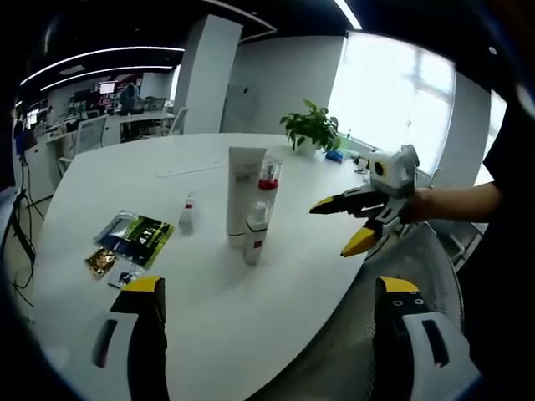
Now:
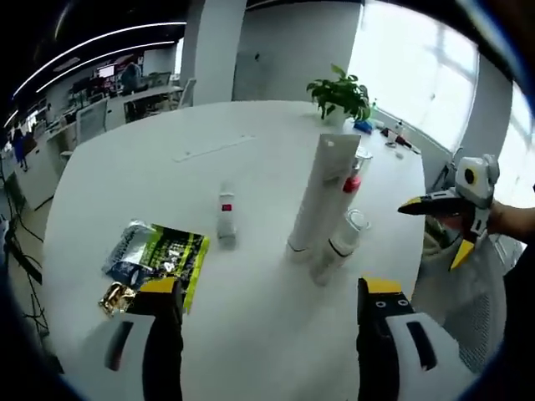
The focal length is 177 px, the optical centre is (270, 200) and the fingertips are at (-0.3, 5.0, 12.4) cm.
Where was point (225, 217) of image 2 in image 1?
[186, 212]
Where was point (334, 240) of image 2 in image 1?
[248, 220]
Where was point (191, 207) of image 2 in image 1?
[165, 207]
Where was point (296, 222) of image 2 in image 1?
[227, 213]
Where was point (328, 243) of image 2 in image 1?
[246, 224]
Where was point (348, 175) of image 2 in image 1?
[260, 176]
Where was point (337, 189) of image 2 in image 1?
[252, 186]
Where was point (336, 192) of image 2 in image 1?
[252, 189]
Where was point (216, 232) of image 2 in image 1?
[178, 221]
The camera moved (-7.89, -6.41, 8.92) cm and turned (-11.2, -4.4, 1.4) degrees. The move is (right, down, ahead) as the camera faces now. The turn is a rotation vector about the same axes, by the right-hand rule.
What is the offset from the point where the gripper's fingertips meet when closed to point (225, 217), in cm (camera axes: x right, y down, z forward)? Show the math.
In image 1: (186, 212)
Lens distortion: small
Corrected for the turn = (186, 212) rotated by (11.2, 4.4, -1.4) degrees = (202, 179)
Shift in y = 179 - 217 = -38 px
Pixels from centre = 179 - 200 = -21 px
Depth = (focal length * move down - pixels from centre * move ahead) / shift = (177 * (-6.41) - (-21) * 8.92) / (-38) = (-1134.57 - (-187.32)) / (-38) = -947.25 / (-38) = 24.9 cm
Right of the camera: about -6.5 cm
Down from the camera: about 2.5 cm
Offset = (right, down, depth) - fingertips = (-6.5, 2.5, 24.9) - (-0.3, 5.0, 12.4) = (-6.2, -2.5, 12.5) cm
Is that point where the fingertips would close? no
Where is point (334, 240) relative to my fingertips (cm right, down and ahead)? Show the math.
In image 1: (248, 220)
Lens distortion: too large to triangulate
Estimated depth: about 17.4 cm
Right of the camera: about 6.7 cm
Down from the camera: about 4.2 cm
Offset = (right, down, depth) - fingertips = (6.7, 4.2, 17.4) - (-0.3, 5.0, 12.4) = (7.0, -0.8, 5.0) cm
Is that point where the fingertips would close? no
